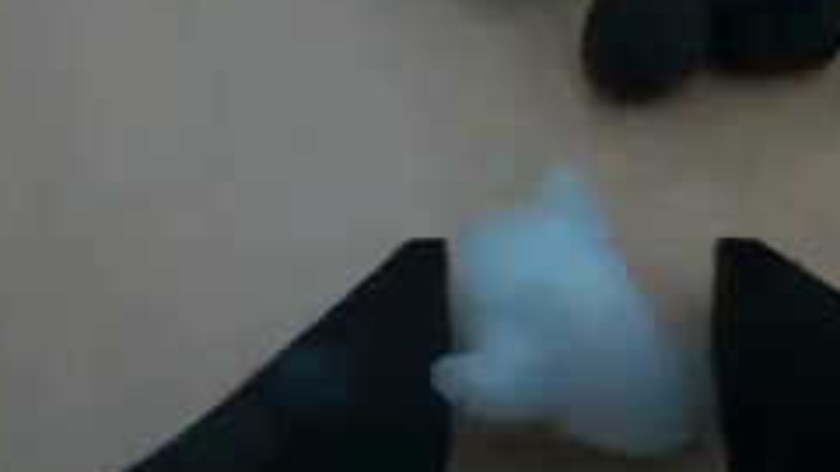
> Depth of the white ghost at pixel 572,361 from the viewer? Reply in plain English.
The distance from the camera to the white ghost at pixel 572,361 comes out to 9.2 centimetres.
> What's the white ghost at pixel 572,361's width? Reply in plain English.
The span of the white ghost at pixel 572,361 from edge to edge is 1.8 centimetres.
